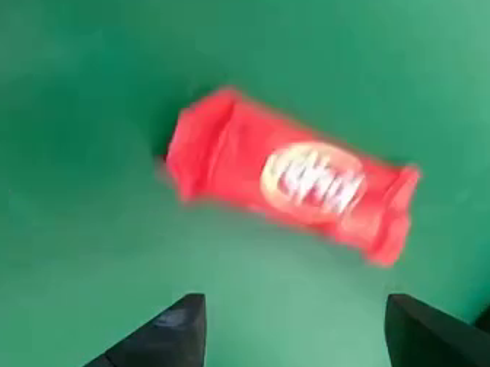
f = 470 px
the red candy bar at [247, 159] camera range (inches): 6.4
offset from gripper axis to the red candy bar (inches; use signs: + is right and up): [-0.7, 1.0]
